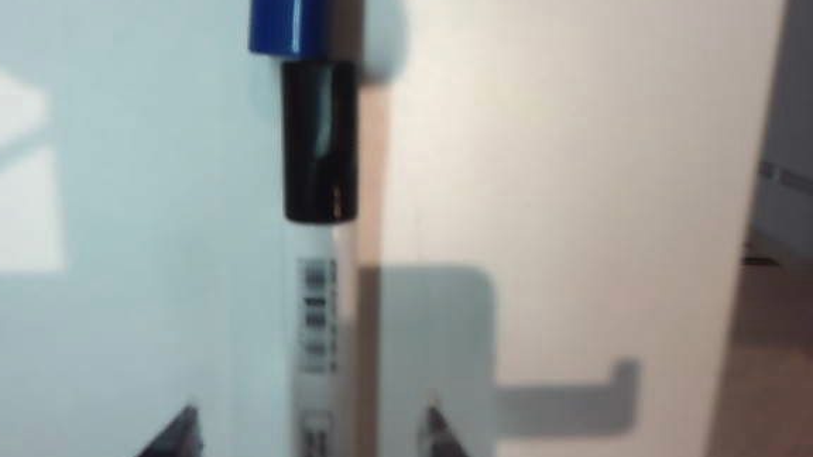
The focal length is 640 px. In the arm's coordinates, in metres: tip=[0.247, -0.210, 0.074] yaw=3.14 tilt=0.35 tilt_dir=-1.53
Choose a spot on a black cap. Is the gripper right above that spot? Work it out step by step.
Black cap: at (319, 143)
Where the gripper would land: (329, 339)
Gap right in the picture ≈ -0.002 m
Gap up in the picture ≈ 0.039 m
Picture right, in the arm's axes = (cos(yaw), sin(yaw)) = (cos(3.14), sin(3.14)) = (-1.000, 0.002)
Picture up, in the arm's axes = (-sin(yaw), cos(yaw)) = (-0.002, -1.000)
Move = gap right · picture right + gap up · picture up = -0.002 · (-1.000, 0.002) + 0.039 · (-0.002, -1.000) = (0.002, -0.039) m
Target = tip + move = (0.247, -0.210) + (0.002, -0.039) = (0.249, -0.249) m
Length of the move = √(0.002² + (-0.039)²) = 0.039 m
Lined up (within 0.02 m)? 0.039 ≥ 0.02, so no
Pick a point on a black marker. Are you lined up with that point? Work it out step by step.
Black marker: at (316, 371)
Where the gripper would land: (329, 339)
Gap right in the picture ≈ -0.002 m
Gap up in the picture ≈ -0.007 m
Picture right, in the arm's axes = (cos(yaw), sin(yaw)) = (cos(3.14), sin(3.14)) = (-1.000, 0.002)
Picture up, in the arm's axes = (-sin(yaw), cos(yaw)) = (-0.002, -1.000)
Move = gap right · picture right + gap up · picture up = -0.002 · (-1.000, 0.002) + (-0.007) · (-0.002, -1.000) = (0.002, 0.007) m
Target = tip + move = (0.247, -0.210) + (0.002, 0.007) = (0.249, -0.203) m
Length of the move = √(0.002² + 0.007²) = 0.007 m
Lined up (within 0.02 m)? 0.007 < 0.02, so yes
